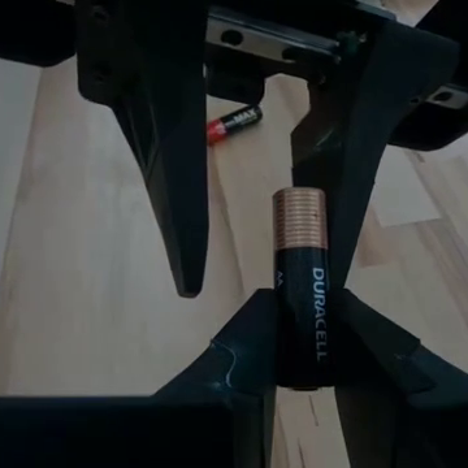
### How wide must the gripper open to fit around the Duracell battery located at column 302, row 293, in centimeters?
approx. 1.2 cm

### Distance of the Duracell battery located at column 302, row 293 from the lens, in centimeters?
approx. 9.8 cm

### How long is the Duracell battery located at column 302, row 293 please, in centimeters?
approx. 4.8 cm

